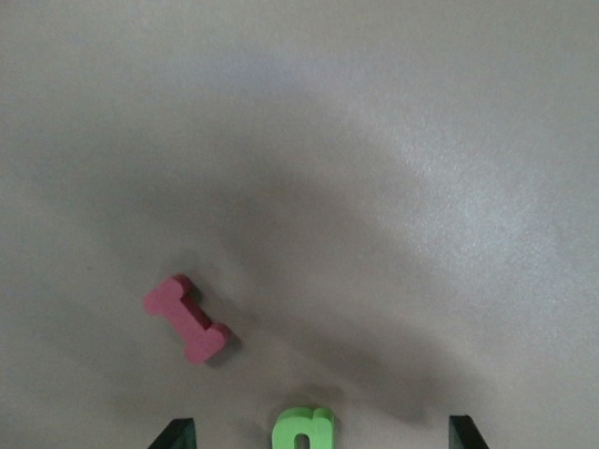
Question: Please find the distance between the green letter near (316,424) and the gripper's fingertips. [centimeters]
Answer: 0.3

